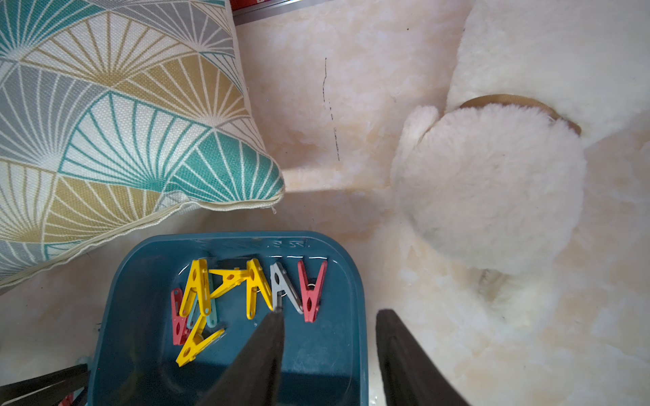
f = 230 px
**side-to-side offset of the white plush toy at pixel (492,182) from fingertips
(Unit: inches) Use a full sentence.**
The arm's lateral step to align the jaws with the white plush toy at pixel (492,182) is 3.9 in right.

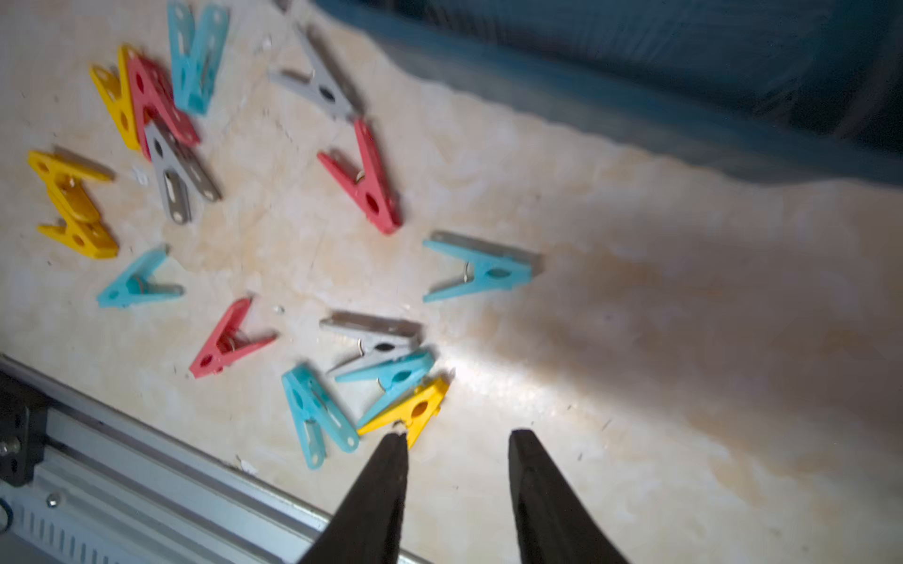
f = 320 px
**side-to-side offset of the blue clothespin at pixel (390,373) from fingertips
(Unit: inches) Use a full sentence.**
The arm's lateral step to align the jaws with the blue clothespin at pixel (390,373) is 1.4 in left.

